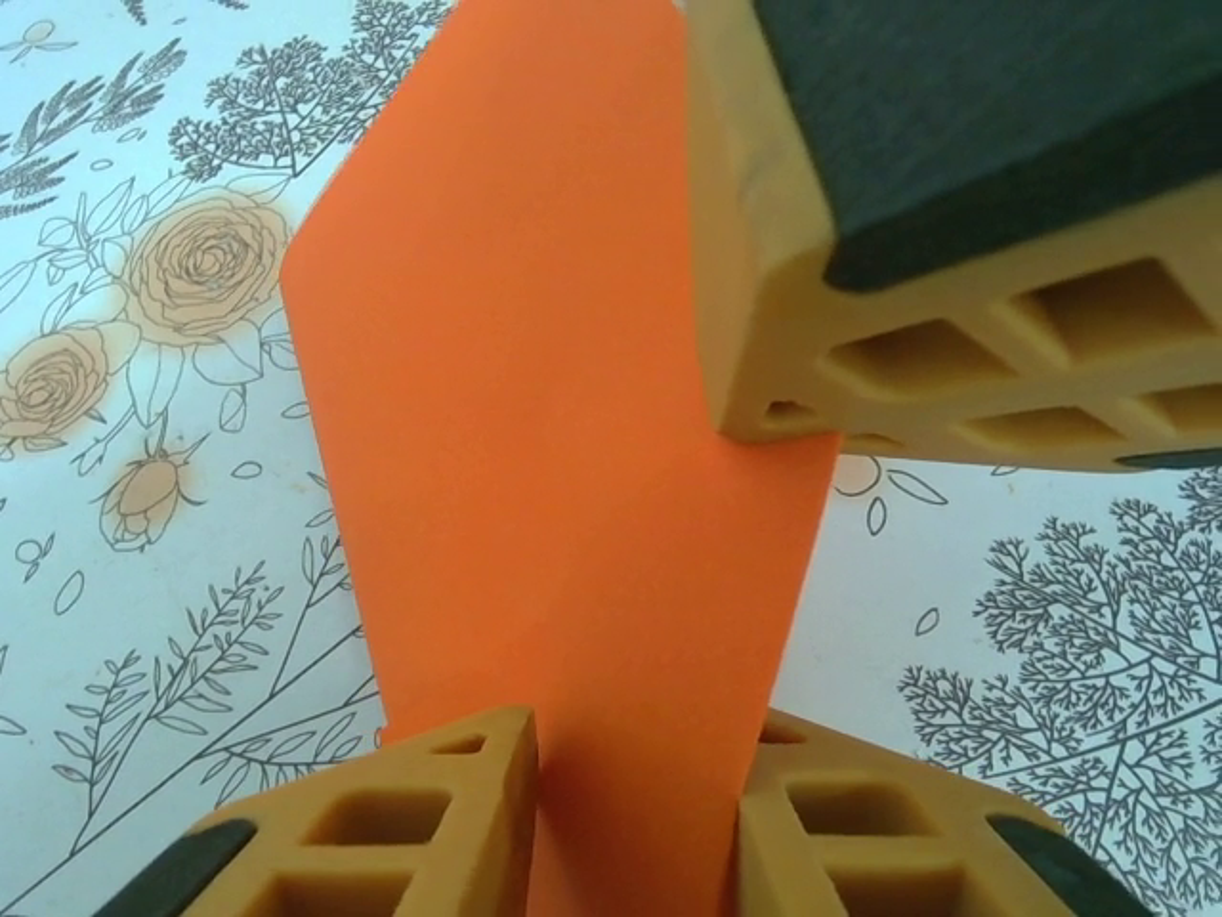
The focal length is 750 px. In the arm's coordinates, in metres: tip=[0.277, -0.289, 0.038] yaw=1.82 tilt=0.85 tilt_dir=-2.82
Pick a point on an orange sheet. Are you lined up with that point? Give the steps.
Orange sheet: pixel (566, 553)
Going straight down, the gripper lands at: (618, 738)
Offset right in the image ≈ -0.005 m
Offset up in the image ≈ 0.022 m
Image right, in the arm's axes = (cos(yaw), sin(yaw)) = (cos(1.82), sin(1.82)) = (-0.247, 0.969)
Image up, in the arm's axes = (-sin(yaw), cos(yaw)) = (-0.969, -0.247)
Move = offset right × image right + offset up × image up = -0.005 × (-0.247, 0.969) + 0.022 × (-0.969, -0.247) = (-0.020, -0.010) m
Target = tip + move = (0.277, -0.289) + (-0.020, -0.010) = (0.257, -0.299) m
Distance to move = √((-0.020)² + (-0.010)²) = 0.022 m
Lined up (within 0.02 m)? 0.022 ≥ 0.02, so no
